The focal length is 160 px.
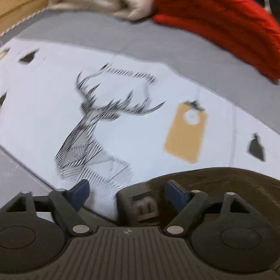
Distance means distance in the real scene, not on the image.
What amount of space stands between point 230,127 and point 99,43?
379 millimetres

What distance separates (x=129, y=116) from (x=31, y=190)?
18.9 cm

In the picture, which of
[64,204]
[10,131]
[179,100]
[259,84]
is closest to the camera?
[64,204]

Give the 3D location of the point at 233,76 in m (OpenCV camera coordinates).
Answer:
(0.273, -0.183, 0.381)

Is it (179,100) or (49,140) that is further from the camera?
(179,100)

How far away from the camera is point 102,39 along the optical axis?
38.0 cm

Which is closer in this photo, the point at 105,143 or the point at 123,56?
the point at 105,143

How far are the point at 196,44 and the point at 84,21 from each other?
40.7cm

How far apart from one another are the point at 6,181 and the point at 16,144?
64 mm

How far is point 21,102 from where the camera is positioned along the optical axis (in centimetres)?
24.4

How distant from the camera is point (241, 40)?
0.39m

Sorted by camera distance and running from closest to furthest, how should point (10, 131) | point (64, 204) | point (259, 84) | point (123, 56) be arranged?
point (64, 204)
point (10, 131)
point (123, 56)
point (259, 84)

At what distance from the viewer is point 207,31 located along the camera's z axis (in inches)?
17.40

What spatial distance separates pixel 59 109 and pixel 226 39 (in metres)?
0.57

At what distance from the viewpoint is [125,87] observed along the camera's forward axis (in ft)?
0.94

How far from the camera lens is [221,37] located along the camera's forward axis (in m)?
0.43

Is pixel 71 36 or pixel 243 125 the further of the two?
pixel 71 36

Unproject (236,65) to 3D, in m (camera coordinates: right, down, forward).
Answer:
(0.321, -0.245, 0.421)

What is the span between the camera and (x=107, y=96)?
271 millimetres

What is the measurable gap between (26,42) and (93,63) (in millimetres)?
314

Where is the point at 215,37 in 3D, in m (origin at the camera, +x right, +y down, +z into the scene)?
(0.277, -0.368, 0.443)

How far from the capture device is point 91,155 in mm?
217

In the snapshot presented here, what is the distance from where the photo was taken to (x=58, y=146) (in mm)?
216
